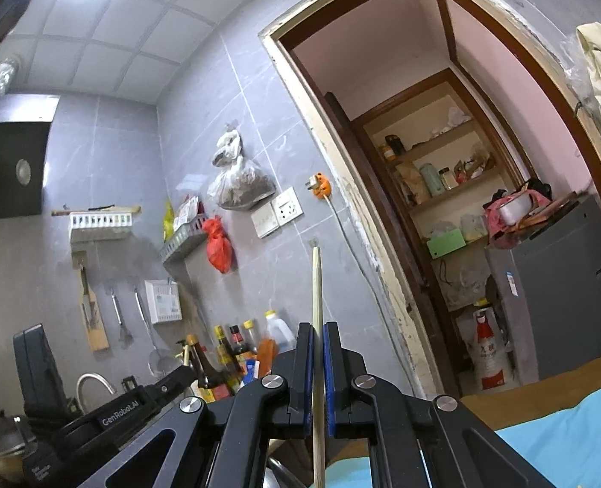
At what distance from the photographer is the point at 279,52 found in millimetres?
761

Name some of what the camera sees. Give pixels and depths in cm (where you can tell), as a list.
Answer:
- bottles (227, 353): 79.9 cm
- grey tiled wall (115, 148): 95.6 cm
- pale wooden chopstick (316, 302)

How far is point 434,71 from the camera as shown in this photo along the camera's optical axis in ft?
4.87

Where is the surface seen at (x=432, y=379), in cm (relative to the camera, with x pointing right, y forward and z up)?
(33.4, 54.3, -34.2)

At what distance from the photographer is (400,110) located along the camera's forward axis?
1738 millimetres

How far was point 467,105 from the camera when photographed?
1.39 m

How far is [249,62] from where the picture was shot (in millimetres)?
827

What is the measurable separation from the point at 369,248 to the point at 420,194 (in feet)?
4.31

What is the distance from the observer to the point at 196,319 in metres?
0.94

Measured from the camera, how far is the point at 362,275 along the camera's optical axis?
63.5 cm

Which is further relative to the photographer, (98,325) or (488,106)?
(488,106)

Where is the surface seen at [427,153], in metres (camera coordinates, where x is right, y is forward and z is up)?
(0.934, 1.712, 0.694)

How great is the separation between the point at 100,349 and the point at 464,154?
2297 millimetres

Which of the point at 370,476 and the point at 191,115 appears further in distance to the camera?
the point at 191,115

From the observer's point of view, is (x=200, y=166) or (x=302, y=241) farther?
(x=200, y=166)

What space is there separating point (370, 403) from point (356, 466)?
11.66 inches

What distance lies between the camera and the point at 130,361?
0.69 meters

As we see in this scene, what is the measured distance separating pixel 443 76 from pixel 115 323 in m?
2.39
